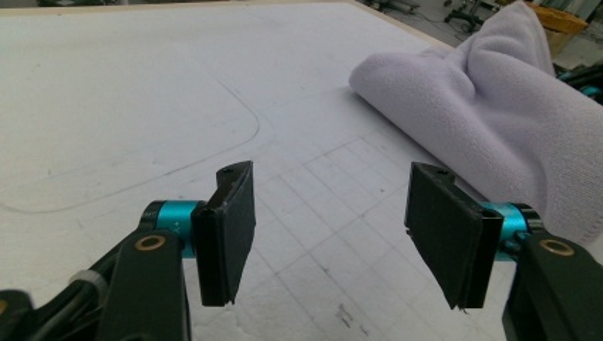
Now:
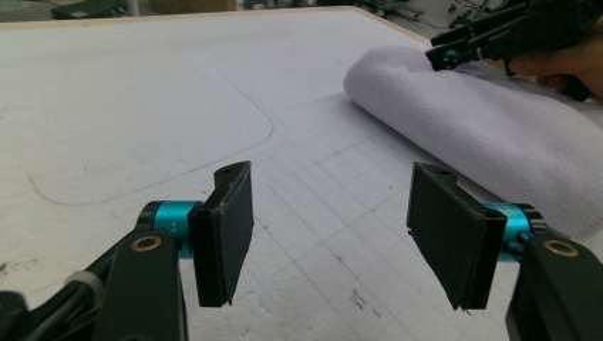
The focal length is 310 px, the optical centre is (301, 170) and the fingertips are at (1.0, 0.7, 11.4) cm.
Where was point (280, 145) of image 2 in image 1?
[266, 145]
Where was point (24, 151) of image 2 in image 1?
out of view
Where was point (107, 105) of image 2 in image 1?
[79, 101]
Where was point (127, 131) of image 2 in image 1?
[99, 130]
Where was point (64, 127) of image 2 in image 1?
[29, 125]
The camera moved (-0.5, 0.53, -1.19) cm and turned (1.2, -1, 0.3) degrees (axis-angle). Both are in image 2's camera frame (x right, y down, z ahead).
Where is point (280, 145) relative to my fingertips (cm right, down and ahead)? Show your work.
In image 1: (266, 145)
Lens distortion: small
Corrected for the turn = (266, 145) rotated by (-1.2, 1, -0.3) degrees = (271, 152)
Disparity in x = 271 - 280 = -9 px, too small to triangulate
Depth ≈ 21.2 cm
Right of the camera = (x - centre x) × depth / focal length = (280 - 301) × 21.2 / 310 = -1.4 cm
Down from the camera = (y - centre y) × depth / focal length = (145 - 170) × 21.2 / 310 = -1.7 cm
From the fingertips = (right, down, depth) - fingertips = (-1.4, -1.7, 21.2) - (1.0, 0.7, 11.4) = (-2.4, -2.4, 9.8) cm
Between the fingers? no
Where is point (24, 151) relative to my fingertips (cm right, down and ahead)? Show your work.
In image 1: out of view, so can't triangulate
Depth ≈ 16.8 cm
Right of the camera ≈ -15.2 cm
Down from the camera ≈ -1.1 cm
From the fingertips = (right, down, depth) - fingertips = (-15.2, -1.1, 16.8) - (1.0, 0.7, 11.4) = (-16.2, -1.8, 5.4) cm
Between the fingers? no
